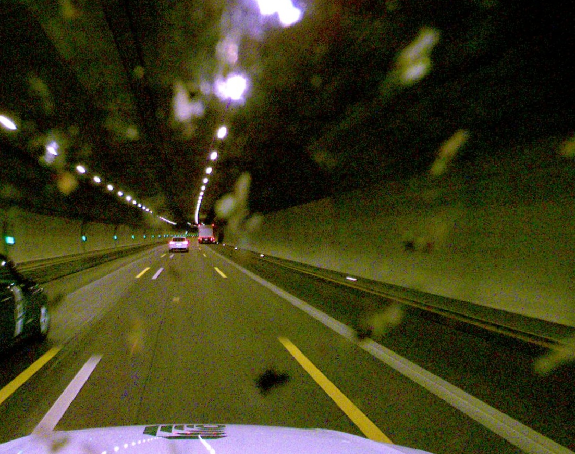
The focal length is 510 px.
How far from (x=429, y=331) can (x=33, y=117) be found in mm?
12108

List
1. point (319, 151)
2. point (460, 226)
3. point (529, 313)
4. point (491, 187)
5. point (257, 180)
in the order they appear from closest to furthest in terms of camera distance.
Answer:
point (529, 313) → point (491, 187) → point (460, 226) → point (319, 151) → point (257, 180)

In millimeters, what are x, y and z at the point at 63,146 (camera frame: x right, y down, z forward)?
(-8748, -3139, 18371)

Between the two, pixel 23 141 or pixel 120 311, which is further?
pixel 23 141

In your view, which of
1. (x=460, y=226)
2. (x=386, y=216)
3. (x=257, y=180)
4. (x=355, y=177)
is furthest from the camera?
(x=257, y=180)

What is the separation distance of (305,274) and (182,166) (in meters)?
10.8

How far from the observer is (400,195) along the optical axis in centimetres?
1519

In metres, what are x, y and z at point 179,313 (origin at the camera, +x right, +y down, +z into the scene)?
(-2.13, 1.67, 9.59)

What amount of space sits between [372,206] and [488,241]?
6297 millimetres

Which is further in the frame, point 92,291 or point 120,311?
point 92,291

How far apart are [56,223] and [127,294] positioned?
25474 millimetres

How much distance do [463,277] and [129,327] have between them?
23.8ft

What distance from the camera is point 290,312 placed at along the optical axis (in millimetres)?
10122

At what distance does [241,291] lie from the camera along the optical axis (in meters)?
13.5

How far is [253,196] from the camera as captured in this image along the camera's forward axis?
3958cm

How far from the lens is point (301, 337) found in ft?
25.1

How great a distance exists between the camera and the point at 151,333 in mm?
7535

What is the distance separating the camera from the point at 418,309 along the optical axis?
1069 centimetres

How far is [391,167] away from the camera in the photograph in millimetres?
15214

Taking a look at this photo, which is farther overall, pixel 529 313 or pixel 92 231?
pixel 92 231

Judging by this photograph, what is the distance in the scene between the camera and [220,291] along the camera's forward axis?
43.8ft

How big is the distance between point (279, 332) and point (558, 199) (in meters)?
5.06

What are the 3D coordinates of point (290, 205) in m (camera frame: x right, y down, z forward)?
(-0.11, -1.17, 29.24)
